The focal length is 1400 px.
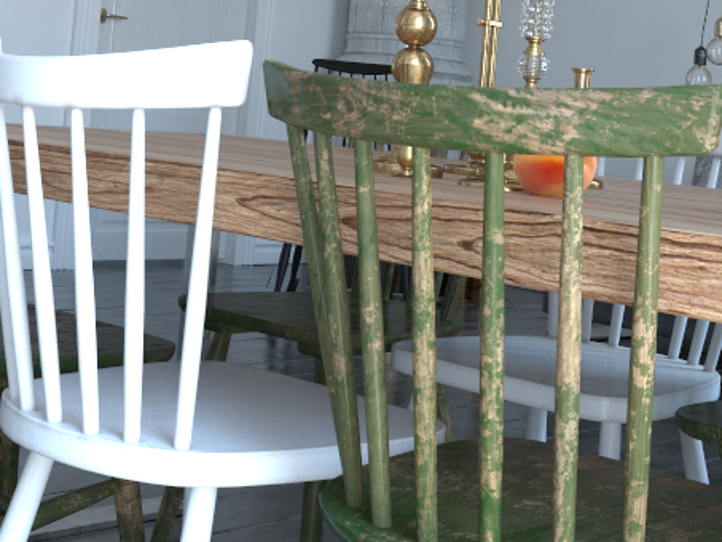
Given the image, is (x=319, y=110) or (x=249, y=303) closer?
(x=319, y=110)

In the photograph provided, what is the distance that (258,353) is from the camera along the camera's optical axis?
4.56 m

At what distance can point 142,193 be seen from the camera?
1356 mm

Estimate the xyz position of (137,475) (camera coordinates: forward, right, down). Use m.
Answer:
(1.42, -0.22, 0.20)

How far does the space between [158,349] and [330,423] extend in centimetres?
42

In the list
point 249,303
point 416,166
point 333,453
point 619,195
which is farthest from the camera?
point 249,303

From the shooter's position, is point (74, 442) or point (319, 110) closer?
point (319, 110)

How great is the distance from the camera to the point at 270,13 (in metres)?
6.83

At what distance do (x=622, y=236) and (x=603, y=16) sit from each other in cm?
579

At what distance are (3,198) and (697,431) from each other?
2.92 ft

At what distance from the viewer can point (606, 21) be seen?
6.65m

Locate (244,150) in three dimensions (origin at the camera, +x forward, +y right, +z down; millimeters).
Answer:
(2176, -181, -186)

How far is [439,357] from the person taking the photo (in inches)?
82.0

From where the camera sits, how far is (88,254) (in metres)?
1.39

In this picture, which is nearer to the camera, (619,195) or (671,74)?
(619,195)

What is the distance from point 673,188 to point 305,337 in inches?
24.1

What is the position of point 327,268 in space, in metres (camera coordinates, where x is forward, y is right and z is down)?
(1.22, -0.03, 0.00)

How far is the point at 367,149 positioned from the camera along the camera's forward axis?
3.77 feet

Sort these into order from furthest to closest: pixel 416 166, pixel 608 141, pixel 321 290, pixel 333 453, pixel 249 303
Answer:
pixel 249 303 → pixel 333 453 → pixel 321 290 → pixel 416 166 → pixel 608 141

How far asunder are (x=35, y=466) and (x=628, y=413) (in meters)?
0.80

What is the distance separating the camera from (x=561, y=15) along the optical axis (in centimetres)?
683

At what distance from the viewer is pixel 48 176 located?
1610 millimetres

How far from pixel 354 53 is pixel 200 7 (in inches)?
32.6
